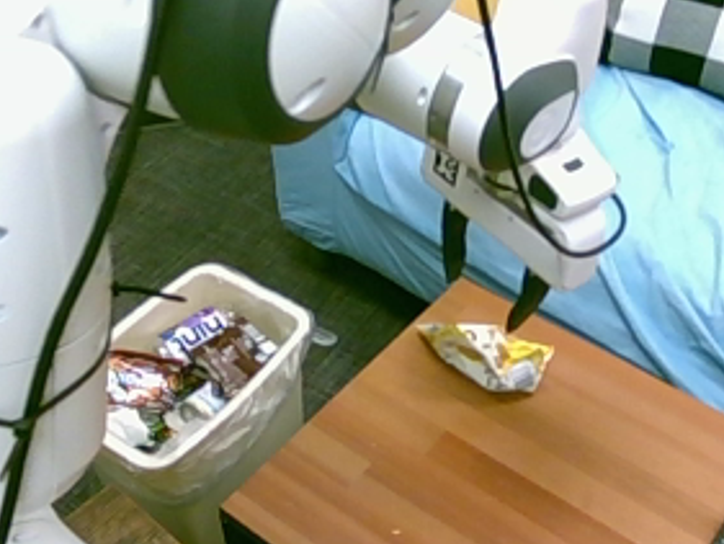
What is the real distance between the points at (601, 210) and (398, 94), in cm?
21.5
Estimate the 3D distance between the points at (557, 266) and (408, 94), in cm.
21.7
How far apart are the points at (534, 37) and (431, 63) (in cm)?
7.7
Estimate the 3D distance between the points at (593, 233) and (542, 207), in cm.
5.0
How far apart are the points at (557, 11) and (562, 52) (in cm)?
3.0
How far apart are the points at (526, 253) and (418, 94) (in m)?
0.215
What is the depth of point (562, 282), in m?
0.874
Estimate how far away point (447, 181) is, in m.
0.956
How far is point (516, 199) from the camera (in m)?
0.888
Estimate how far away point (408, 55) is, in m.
0.743
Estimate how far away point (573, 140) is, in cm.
84.7
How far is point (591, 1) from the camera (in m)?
0.752
